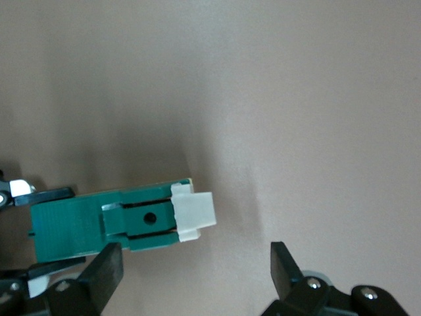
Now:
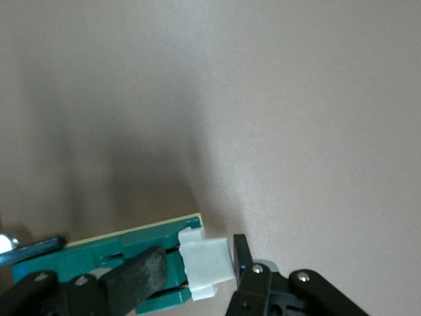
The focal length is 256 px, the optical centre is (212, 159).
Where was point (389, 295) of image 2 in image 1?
[354, 262]
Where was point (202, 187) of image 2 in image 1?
[195, 156]
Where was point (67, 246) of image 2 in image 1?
[75, 196]
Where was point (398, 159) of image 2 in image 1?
[374, 143]
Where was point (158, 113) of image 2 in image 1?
[161, 88]
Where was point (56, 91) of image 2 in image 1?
[73, 63]
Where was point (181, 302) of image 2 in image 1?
[169, 243]
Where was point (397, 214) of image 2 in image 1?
[368, 192]
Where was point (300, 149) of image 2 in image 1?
[284, 128]
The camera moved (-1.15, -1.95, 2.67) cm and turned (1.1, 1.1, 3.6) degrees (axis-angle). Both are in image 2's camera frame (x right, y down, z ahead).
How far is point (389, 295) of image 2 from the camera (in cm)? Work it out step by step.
In image 1: (354, 262)
Lens distortion: small
With the camera's turn undone = (354, 262) rotated by (-1.1, -1.1, -3.6) degrees = (355, 258)
Parallax in y = 258 - 295 = -37 px
Pixels from centre = 258 - 159 = 99 px
Depth = (focal length * move down - pixels from centre * move ahead) / parallax = (256 * (-1.95) - 99 * 2.67) / (-37) = (-499.2 - 264.33) / (-37) = -763.53 / (-37) = 20.6 cm
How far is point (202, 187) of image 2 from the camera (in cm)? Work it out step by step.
In image 1: (195, 156)
Lens distortion: small
With the camera's turn undone = (195, 156) rotated by (-1.1, -1.1, -3.6) degrees = (190, 162)
Parallax in y = 162 - 187 = -25 px
Pixels from centre = 162 - 159 = 3 px
Depth = (focal length * move down - pixels from centre * move ahead) / parallax = (256 * (-1.95) - 3 * 2.67) / (-25) = (-499.2 - 8.01) / (-25) = -507.21 / (-25) = 20.3 cm
